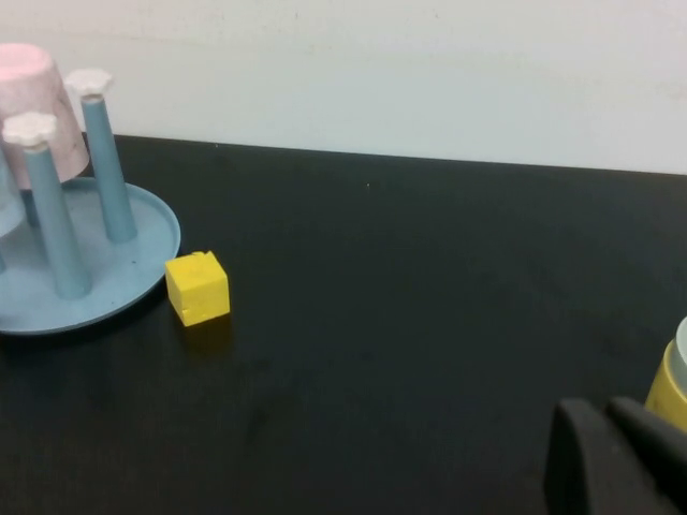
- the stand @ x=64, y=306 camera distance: 44.0 centimetres
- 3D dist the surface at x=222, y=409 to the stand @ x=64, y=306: 13.6 centimetres
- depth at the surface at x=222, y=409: 39.7 centimetres
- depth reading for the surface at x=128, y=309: 45.3 centimetres
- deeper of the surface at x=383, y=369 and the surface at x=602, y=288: the surface at x=602, y=288
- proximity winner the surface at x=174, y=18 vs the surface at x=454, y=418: the surface at x=454, y=418
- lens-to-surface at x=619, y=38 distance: 58.7 centimetres
